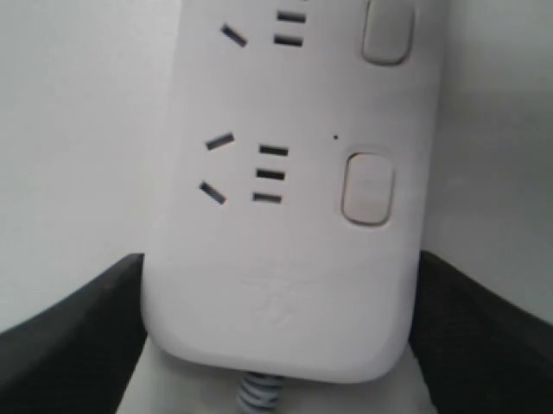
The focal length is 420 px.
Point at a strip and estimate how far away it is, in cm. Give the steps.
Pixel: (285, 258)
Opposite edges: (170, 167), (425, 196)
Size in pixels = √((425 - 170)² + (196 - 167)²) = 257 px
True size ≈ 6.7 cm
Depth = focal length × true size / size in pixels = 420 × 6.7 / 257 = 10.9 cm
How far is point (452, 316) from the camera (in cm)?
10.0
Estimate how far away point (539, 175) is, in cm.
14.4
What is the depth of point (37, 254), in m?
0.143
